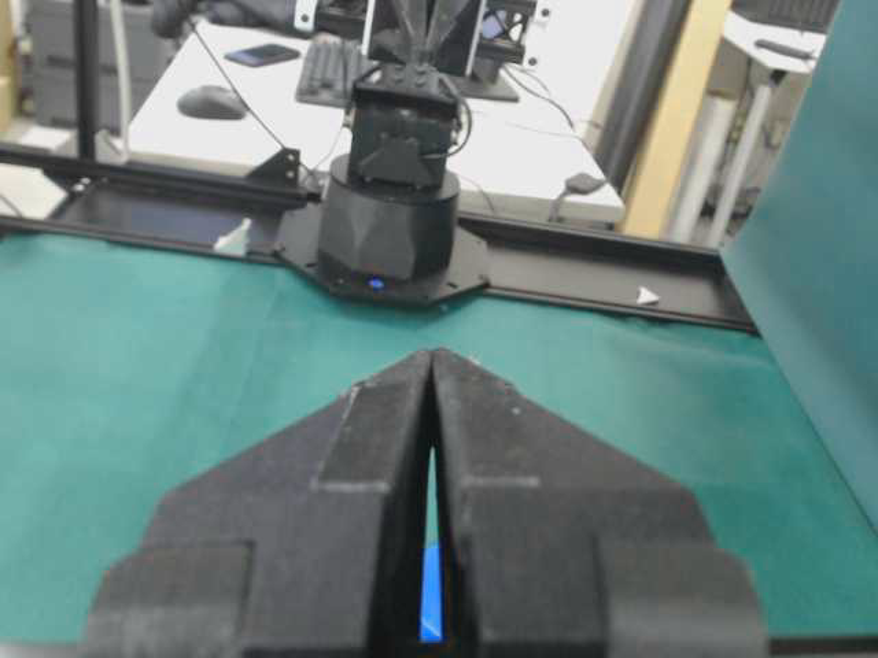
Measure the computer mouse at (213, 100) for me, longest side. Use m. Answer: 0.079 m
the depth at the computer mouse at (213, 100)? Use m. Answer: 1.114 m
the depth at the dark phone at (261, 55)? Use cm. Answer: 140.1 cm
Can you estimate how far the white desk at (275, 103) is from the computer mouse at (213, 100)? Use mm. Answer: 112 mm
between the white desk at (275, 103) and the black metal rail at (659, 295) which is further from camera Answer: the white desk
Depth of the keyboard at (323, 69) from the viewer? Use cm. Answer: 137.9 cm
